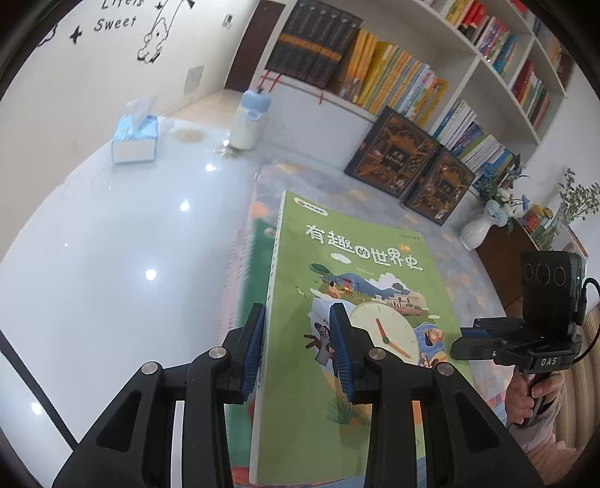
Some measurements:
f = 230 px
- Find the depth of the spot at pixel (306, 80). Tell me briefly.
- Around 46.3cm.
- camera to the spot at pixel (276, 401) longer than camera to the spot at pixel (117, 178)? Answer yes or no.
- No.
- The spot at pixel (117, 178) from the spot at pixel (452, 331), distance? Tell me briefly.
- approx 49.7cm
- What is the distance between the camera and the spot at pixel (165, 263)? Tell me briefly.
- Its depth is about 24.3cm.
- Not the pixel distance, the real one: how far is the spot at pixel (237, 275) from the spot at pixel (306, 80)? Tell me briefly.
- Approximately 52.2cm.
